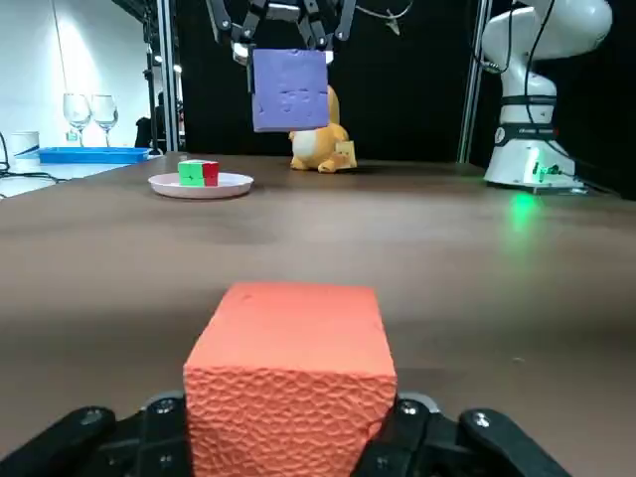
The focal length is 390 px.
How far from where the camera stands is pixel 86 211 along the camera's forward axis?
53.2 centimetres

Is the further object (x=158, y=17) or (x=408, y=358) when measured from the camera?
(x=158, y=17)

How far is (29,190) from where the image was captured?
0.69m

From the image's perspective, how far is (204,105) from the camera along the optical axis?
1.45 metres

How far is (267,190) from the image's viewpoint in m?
0.75

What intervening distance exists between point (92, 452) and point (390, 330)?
188 millimetres

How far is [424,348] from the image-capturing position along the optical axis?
0.23m

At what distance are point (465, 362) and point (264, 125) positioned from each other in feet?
0.86

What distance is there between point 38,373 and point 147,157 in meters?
1.19

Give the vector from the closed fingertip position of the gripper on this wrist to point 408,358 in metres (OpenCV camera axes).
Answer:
(0.060, 0.015, 0.066)

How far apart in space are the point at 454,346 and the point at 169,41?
1.49m

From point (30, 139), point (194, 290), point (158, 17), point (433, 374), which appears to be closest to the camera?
point (433, 374)

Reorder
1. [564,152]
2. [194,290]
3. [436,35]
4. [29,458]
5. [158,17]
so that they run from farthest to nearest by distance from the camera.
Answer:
[436,35] > [158,17] > [564,152] > [194,290] > [29,458]

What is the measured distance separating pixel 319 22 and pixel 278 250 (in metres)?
0.25

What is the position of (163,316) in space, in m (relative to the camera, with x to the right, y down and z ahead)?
(-0.105, 0.049, 0.257)

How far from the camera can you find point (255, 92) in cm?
35.7

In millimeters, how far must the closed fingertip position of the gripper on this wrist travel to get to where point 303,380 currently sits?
52

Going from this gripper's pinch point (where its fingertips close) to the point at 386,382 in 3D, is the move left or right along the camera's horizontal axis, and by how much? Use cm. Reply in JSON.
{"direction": "right", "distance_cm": 2.6}

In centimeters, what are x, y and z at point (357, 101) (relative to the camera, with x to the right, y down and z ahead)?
(14.5, -55.1, 149.0)

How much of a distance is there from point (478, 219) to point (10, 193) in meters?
0.77

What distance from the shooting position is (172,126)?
143.6cm

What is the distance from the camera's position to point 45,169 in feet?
3.19

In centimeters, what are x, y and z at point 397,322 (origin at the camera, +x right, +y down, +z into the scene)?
(5.3, 5.3, 26.2)

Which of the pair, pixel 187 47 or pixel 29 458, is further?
pixel 187 47

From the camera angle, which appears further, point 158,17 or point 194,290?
point 158,17

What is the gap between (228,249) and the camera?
39.4 cm

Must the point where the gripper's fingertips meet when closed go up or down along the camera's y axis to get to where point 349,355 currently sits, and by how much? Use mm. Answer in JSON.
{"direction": "up", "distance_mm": 18}
